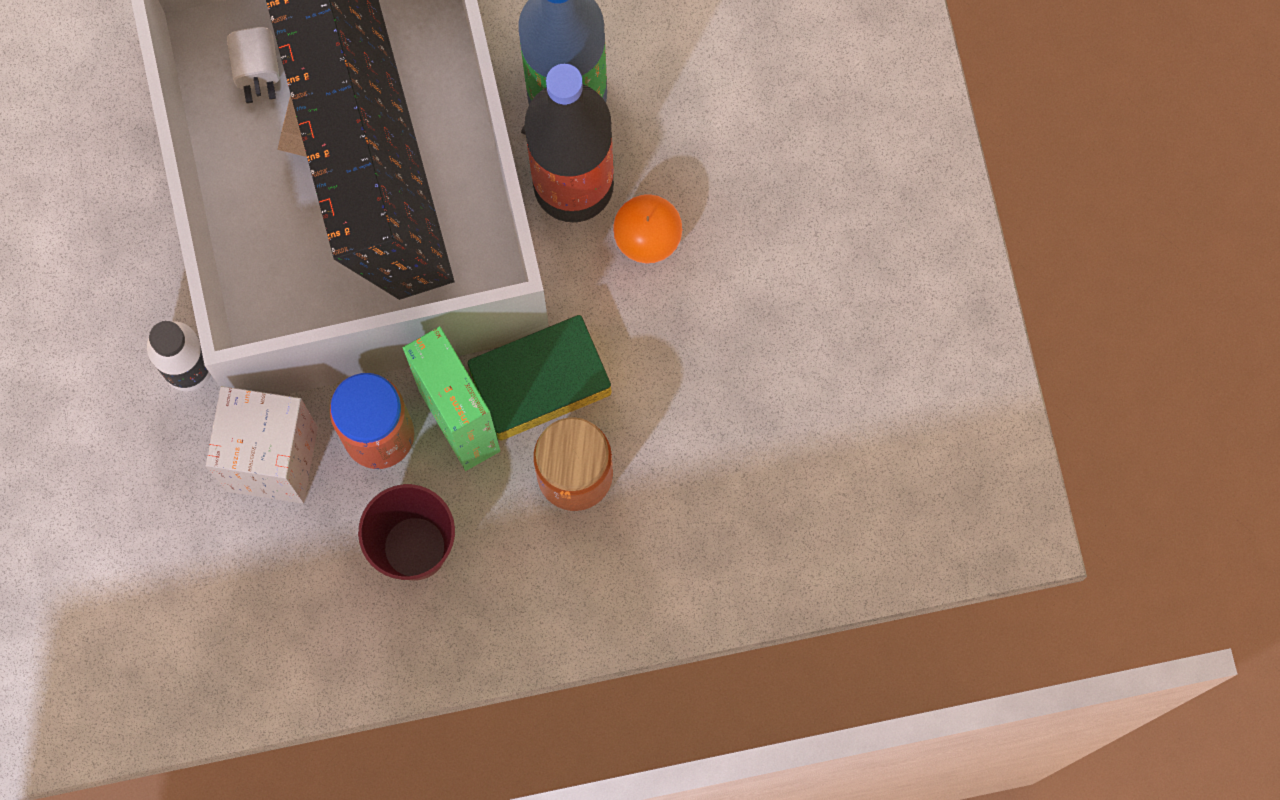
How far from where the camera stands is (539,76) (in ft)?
8.139

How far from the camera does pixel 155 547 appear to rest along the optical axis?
2.537 meters

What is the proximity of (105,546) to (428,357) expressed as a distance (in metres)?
0.383

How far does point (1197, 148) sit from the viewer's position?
10.928 ft

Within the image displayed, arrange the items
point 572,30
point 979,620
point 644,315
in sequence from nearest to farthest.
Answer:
1. point 572,30
2. point 644,315
3. point 979,620

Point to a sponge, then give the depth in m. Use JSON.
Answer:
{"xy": [540, 377], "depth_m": 2.528}

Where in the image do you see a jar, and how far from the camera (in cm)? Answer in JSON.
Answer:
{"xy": [372, 420], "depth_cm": 242.9}

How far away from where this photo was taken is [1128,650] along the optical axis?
3.205 metres

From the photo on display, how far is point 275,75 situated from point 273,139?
0.198ft

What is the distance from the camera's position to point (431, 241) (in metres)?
2.467

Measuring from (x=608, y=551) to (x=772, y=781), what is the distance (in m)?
0.429

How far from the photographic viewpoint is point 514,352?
253.3 centimetres

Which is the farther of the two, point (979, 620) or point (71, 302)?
point (979, 620)

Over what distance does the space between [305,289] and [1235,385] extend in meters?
1.227

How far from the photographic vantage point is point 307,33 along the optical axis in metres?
2.357

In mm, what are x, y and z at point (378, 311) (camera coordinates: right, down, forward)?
(-243, -82, 2580)

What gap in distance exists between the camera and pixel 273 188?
2.605 meters

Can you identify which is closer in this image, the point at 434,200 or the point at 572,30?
the point at 572,30

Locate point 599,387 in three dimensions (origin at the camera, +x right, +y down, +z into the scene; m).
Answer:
(-0.037, -0.011, 2.526)
